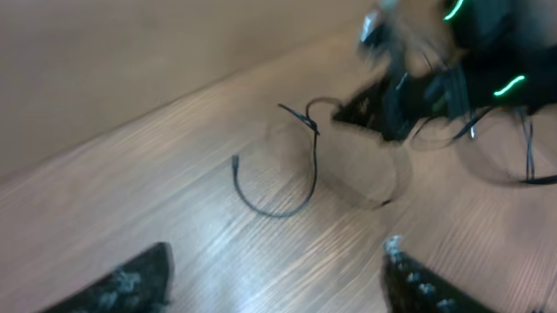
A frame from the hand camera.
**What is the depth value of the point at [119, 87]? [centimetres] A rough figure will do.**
45 cm

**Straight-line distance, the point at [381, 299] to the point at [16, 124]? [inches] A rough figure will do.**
24 in

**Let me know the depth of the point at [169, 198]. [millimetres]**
488 mm

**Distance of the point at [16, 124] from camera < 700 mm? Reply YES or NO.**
YES

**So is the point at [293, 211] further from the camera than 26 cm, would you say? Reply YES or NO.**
YES

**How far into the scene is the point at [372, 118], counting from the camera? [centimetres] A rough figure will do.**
35 cm

